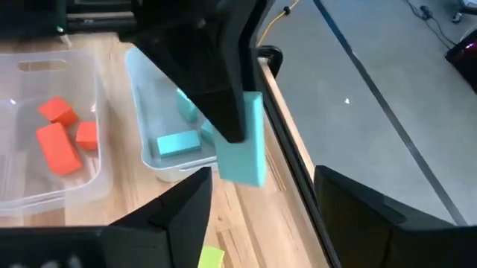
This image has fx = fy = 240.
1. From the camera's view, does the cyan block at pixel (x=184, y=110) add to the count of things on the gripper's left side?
yes
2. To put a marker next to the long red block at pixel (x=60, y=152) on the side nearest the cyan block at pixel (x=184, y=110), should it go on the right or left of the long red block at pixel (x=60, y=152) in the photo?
right
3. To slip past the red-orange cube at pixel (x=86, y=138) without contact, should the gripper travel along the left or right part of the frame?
right
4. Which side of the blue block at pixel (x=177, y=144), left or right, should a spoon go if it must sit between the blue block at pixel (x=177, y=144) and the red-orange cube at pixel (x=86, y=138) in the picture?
left
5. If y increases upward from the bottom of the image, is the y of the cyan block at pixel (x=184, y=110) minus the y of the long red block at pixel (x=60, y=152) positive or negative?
positive
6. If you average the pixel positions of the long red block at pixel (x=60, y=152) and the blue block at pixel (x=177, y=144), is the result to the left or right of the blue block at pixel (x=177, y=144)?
left
